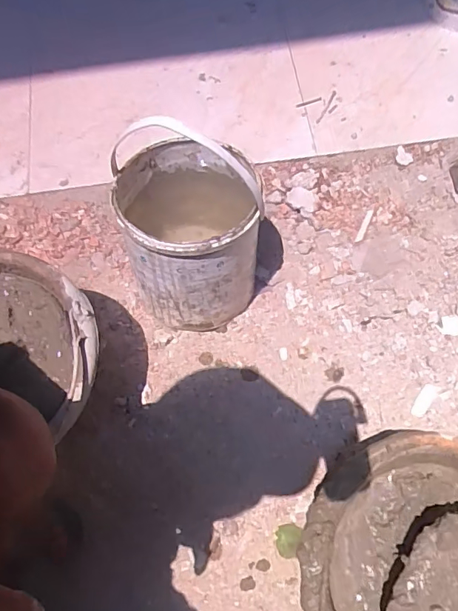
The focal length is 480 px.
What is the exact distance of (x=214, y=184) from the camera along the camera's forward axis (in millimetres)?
661

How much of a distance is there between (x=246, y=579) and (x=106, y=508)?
188 millimetres

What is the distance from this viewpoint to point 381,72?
2.836ft

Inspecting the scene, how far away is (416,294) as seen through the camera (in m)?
0.71

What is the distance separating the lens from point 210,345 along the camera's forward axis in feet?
2.23

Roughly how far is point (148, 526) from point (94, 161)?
0.55 metres

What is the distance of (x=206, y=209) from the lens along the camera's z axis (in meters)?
0.69

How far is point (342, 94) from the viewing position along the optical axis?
2.825 feet

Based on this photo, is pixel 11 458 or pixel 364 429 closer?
pixel 11 458

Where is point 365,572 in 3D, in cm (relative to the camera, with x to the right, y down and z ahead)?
(13.2, 25.8, 46.9)

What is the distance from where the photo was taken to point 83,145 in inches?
31.26

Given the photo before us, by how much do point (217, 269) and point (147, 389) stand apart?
197 millimetres

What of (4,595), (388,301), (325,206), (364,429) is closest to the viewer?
(4,595)

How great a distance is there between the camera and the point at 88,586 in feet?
1.83

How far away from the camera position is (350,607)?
457mm

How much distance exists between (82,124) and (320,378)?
562mm

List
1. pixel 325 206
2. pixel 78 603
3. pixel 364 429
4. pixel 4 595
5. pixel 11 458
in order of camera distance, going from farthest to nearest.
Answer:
1. pixel 325 206
2. pixel 364 429
3. pixel 78 603
4. pixel 11 458
5. pixel 4 595

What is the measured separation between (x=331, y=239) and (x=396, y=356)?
0.21 metres

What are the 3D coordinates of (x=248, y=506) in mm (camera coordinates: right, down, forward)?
(24, 248, 596)

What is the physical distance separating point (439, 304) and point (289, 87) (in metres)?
0.45

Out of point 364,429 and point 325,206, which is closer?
point 364,429

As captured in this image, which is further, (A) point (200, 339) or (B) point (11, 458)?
(A) point (200, 339)

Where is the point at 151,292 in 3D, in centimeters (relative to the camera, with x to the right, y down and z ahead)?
(-10.1, -1.6, 62.7)
